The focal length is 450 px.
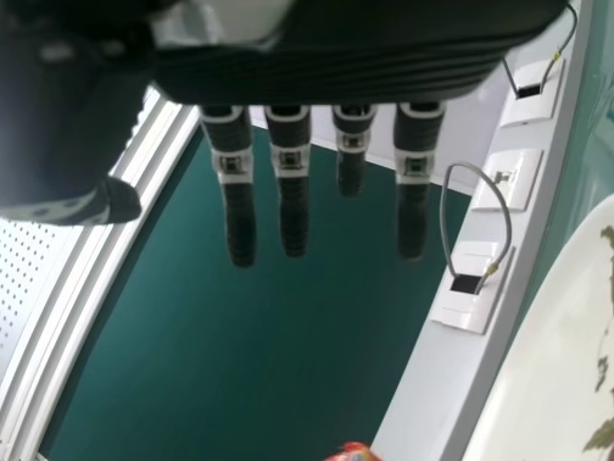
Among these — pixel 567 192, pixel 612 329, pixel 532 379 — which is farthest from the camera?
pixel 567 192

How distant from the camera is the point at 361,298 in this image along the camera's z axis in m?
0.64

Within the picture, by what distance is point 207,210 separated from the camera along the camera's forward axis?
75.8 cm

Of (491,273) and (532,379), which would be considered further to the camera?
(491,273)

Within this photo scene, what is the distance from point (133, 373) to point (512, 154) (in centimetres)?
66.5

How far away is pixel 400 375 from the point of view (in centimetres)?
58.9

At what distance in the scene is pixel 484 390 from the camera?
0.46 metres

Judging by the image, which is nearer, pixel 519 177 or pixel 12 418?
pixel 519 177

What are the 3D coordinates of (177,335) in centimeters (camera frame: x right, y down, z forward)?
(-20.6, 16.8, 69.8)

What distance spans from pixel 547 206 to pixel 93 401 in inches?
29.63

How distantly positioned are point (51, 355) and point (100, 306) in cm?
13.5

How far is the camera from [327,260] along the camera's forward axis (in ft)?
2.22

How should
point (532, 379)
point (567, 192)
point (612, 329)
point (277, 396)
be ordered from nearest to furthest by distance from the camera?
point (612, 329) < point (532, 379) < point (567, 192) < point (277, 396)

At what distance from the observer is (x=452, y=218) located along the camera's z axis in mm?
644

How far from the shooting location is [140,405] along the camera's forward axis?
674mm

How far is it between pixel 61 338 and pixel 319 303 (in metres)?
0.47

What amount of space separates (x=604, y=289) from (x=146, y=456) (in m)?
0.68

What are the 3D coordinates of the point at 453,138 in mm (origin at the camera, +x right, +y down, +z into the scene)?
(232, -145, 688)

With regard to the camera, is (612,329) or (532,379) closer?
(612,329)

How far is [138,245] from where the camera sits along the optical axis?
768 millimetres

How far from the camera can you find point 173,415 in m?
0.66

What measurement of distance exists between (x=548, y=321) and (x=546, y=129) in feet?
1.09

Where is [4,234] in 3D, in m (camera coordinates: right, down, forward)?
(-0.657, 0.013, 0.867)
